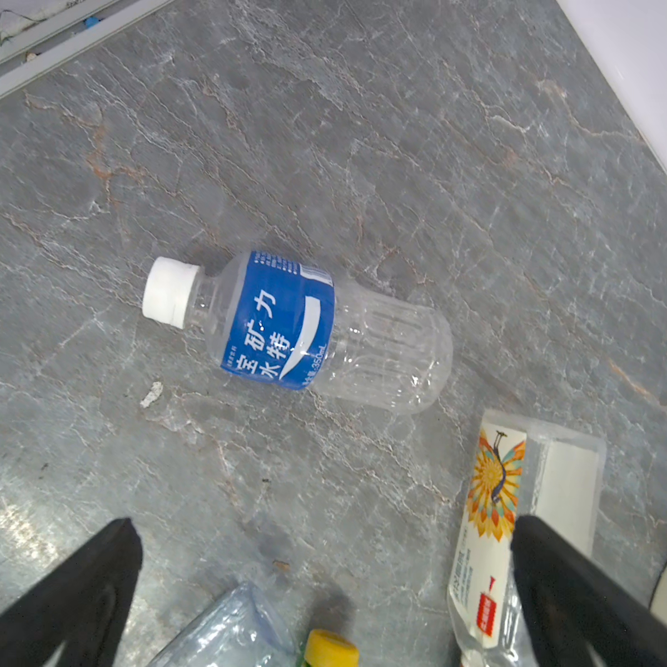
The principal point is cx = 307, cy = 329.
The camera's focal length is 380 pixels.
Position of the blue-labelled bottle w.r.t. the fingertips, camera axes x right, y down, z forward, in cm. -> (-0.9, -5.0, 8.5)
